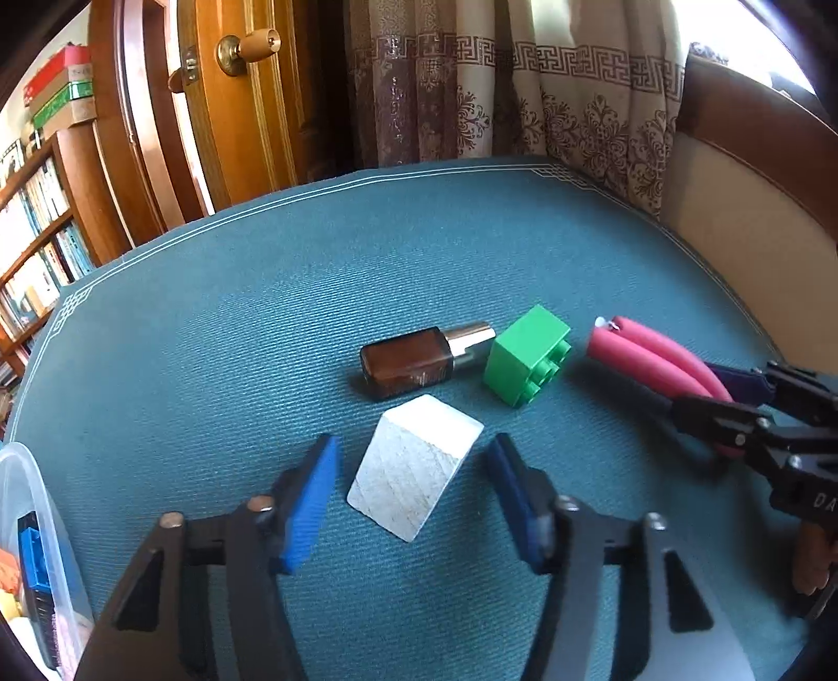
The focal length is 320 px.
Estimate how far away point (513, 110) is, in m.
0.36
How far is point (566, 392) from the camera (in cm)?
14.0
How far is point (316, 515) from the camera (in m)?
0.09
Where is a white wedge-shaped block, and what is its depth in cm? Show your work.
Location: (420, 445)
Opposite edges: (372, 438), (447, 484)
Size in the image = sqrt((447 - 372)^2 + (484 - 438)^2) = 88 px
Actual size ≈ 2.9 cm
Distance = focal length * actual size / size in the image = 320 * 2.9 / 88 = 10.5 cm
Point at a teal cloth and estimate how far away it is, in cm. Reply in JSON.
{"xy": [190, 370], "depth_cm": 15.5}
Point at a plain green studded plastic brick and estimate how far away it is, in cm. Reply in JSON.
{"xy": [530, 351], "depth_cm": 11.7}
